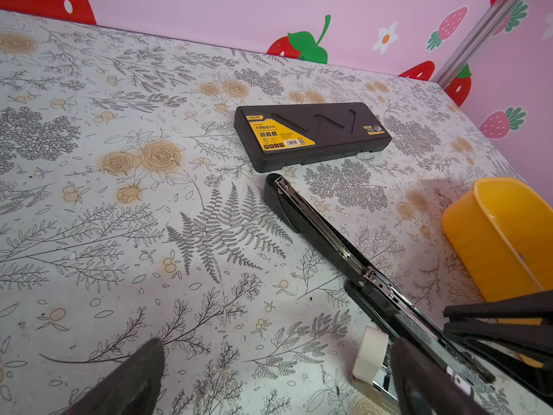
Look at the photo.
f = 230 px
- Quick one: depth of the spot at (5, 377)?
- about 144 millimeters
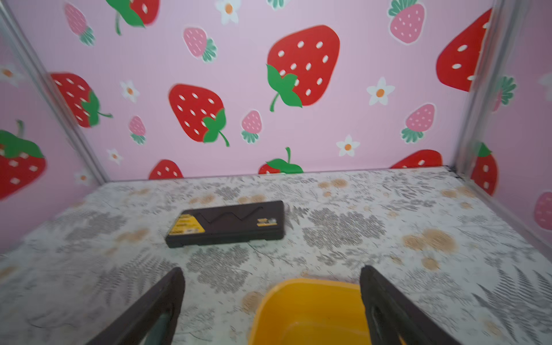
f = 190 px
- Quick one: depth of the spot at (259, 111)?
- about 559 millimeters
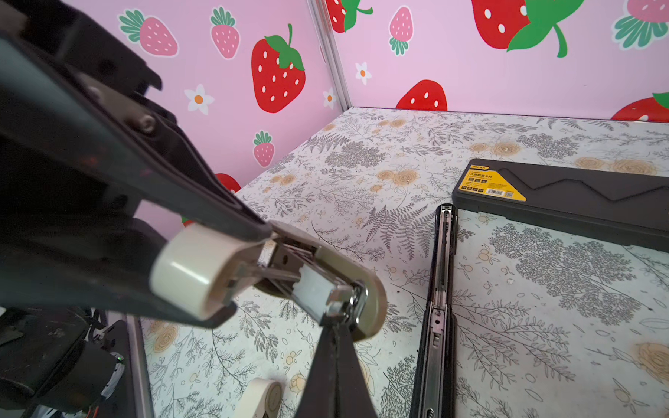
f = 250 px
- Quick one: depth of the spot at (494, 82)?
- about 507 millimeters
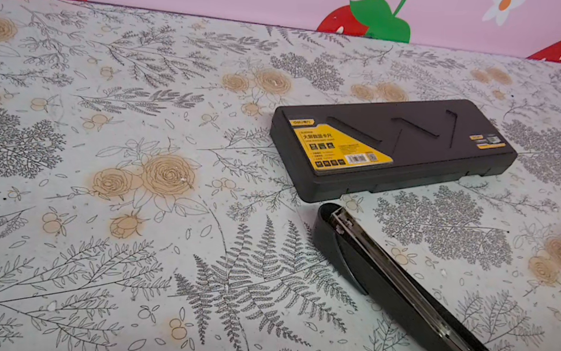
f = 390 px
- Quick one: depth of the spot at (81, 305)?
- about 224 millimeters
